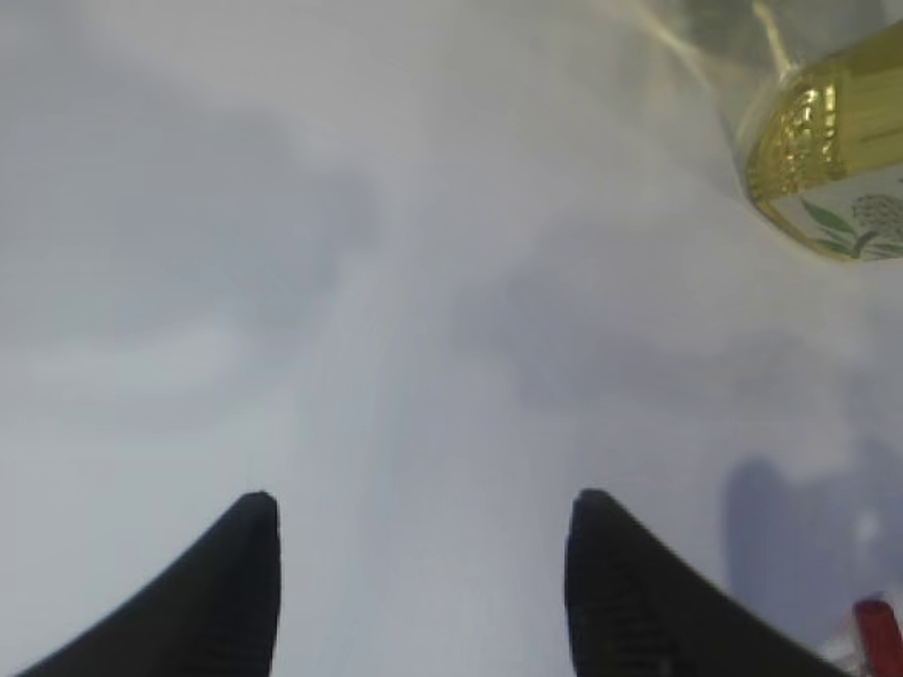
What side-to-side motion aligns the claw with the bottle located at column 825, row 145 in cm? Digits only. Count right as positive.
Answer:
11.9
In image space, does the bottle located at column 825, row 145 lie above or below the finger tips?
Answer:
above
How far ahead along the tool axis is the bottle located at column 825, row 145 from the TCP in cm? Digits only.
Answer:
13.1
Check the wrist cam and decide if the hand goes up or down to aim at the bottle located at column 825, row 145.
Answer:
up
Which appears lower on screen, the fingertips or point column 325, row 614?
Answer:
point column 325, row 614
